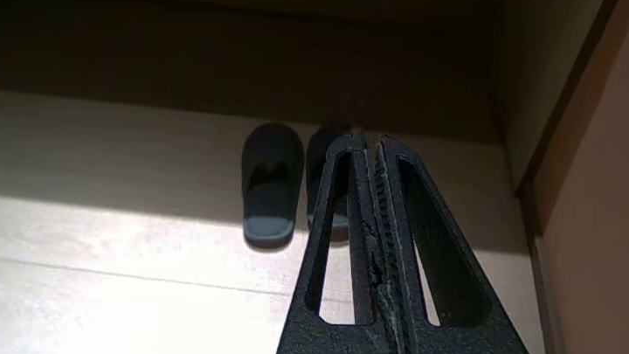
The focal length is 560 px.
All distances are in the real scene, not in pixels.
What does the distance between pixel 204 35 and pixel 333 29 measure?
0.30 meters

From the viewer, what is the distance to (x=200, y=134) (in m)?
1.07

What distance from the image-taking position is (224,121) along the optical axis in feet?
3.60

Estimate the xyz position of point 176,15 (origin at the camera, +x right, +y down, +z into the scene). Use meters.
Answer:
(-0.324, -0.382, 1.336)

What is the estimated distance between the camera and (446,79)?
1225mm

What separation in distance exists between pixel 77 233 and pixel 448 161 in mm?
655

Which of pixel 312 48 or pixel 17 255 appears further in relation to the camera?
pixel 312 48

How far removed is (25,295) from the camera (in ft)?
2.71

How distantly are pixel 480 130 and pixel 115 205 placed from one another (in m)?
0.70

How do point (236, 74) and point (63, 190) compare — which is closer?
point (63, 190)

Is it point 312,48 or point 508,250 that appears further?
point 312,48

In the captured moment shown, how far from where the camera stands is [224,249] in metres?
0.89

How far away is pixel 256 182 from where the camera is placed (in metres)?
0.97

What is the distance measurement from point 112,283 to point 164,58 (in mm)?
562

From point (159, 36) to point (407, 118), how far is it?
59.0 cm

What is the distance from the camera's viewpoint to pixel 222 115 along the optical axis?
110.8cm

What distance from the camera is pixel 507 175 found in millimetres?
1035

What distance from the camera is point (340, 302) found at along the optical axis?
801 mm

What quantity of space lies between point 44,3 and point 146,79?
40.2 centimetres

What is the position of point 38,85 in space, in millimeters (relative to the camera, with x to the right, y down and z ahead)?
(-554, -185, 1143)

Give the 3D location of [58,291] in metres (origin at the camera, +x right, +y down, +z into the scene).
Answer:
(-0.373, 0.166, 0.829)
